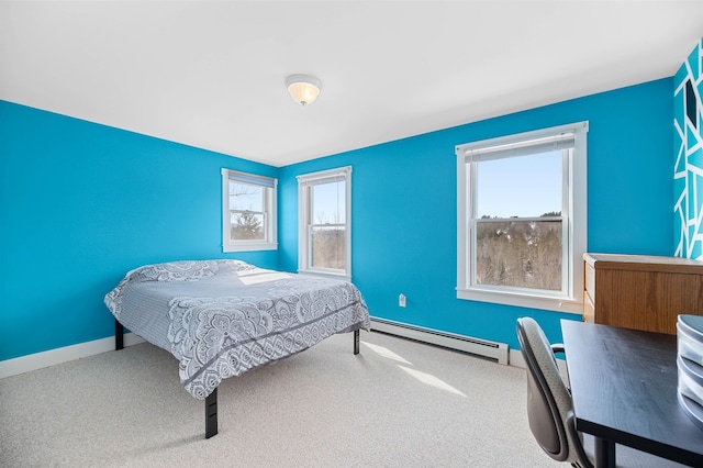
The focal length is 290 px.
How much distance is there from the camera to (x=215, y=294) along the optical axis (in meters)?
2.36

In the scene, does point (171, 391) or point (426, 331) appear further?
point (426, 331)

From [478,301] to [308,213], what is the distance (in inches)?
107

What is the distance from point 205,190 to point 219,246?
78cm

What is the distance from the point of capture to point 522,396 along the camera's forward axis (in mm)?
2164

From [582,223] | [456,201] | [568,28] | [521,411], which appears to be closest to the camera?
[568,28]

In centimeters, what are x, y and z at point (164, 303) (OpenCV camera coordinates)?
(-143, 53, 221)

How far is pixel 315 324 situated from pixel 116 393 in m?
1.56

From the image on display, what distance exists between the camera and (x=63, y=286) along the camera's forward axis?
275 centimetres

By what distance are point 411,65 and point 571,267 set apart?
2117 mm

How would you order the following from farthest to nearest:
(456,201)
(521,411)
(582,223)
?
(456,201)
(582,223)
(521,411)

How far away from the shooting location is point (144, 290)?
256 centimetres

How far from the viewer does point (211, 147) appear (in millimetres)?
3795

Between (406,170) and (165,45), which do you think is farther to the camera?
(406,170)

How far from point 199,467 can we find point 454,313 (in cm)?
247

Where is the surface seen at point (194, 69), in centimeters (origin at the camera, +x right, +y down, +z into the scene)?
(-109, -115, 203)

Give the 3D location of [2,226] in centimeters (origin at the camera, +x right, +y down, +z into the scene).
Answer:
(-294, -6, 244)

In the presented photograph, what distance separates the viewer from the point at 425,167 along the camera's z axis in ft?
10.8

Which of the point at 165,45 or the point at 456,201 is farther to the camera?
the point at 456,201

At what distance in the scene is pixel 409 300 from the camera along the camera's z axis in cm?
342

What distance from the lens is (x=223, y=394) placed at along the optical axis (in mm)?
2207

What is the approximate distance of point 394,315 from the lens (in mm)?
3547

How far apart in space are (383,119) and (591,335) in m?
2.40
